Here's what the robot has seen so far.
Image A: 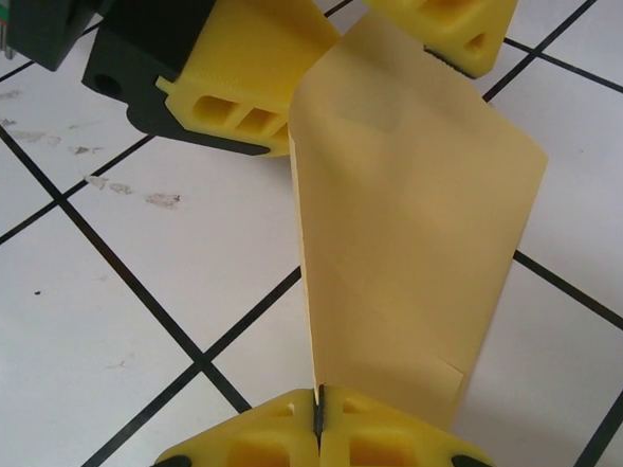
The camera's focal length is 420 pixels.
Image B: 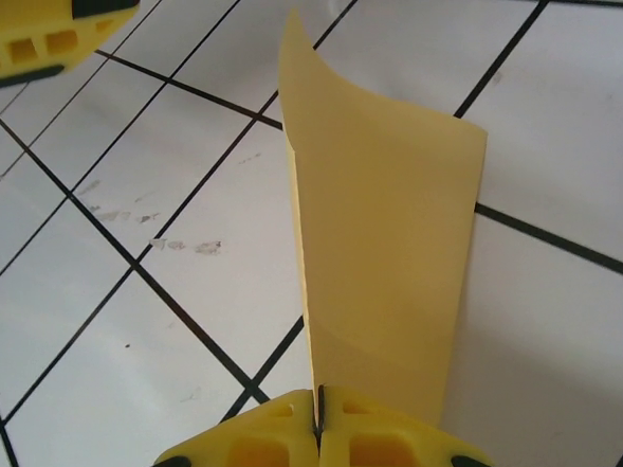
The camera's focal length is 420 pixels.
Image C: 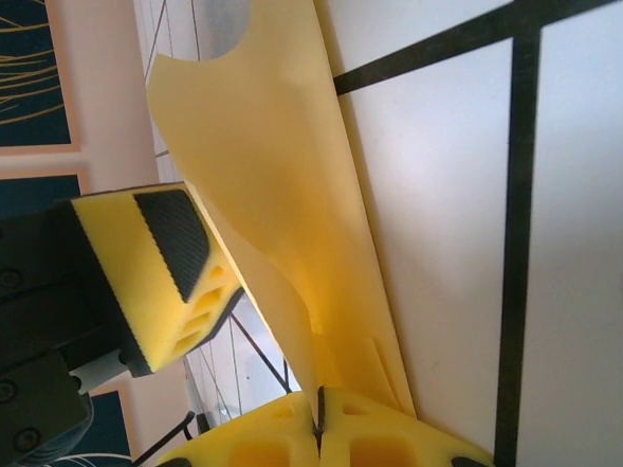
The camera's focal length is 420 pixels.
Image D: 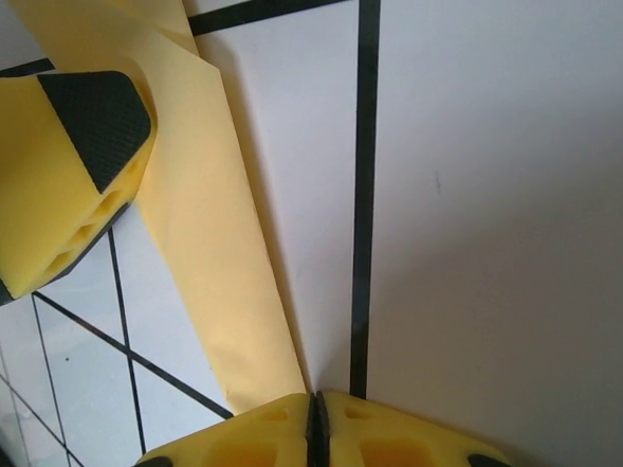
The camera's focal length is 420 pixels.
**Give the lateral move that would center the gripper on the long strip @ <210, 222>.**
2.6 centimetres left

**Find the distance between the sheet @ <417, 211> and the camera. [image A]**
14.9 centimetres

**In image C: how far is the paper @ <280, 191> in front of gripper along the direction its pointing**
2.6 centimetres

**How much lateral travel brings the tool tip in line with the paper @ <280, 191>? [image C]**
0.9 centimetres left

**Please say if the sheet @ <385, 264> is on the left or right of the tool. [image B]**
right

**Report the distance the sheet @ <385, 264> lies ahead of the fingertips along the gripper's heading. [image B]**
6.0 centimetres

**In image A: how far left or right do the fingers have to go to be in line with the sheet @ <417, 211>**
3.6 centimetres right

